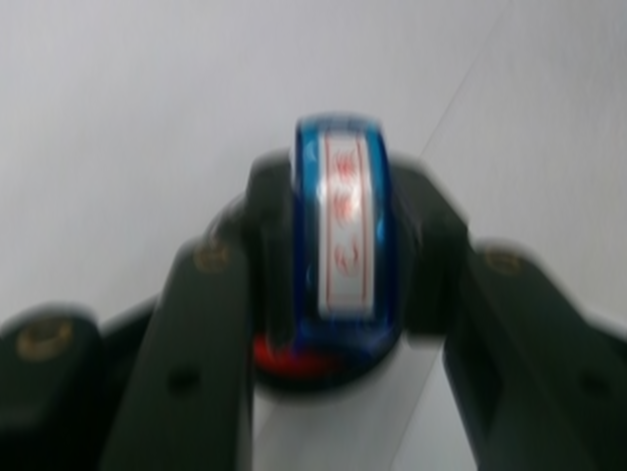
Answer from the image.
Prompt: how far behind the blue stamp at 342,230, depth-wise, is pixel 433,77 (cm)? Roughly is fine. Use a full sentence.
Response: The depth gap between the blue stamp at 342,230 and the farther pixel 433,77 is 9 cm.

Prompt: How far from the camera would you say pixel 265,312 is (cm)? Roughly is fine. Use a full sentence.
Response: The distance between the camera and pixel 265,312 comes out to 9 cm.

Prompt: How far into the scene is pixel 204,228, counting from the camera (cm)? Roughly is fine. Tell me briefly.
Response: Pixel 204,228 sits 15 cm from the camera.

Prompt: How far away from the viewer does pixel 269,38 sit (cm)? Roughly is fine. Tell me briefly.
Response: The depth at pixel 269,38 is 19 cm.

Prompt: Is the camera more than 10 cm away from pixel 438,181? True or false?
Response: True.

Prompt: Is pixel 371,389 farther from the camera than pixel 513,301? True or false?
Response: True.

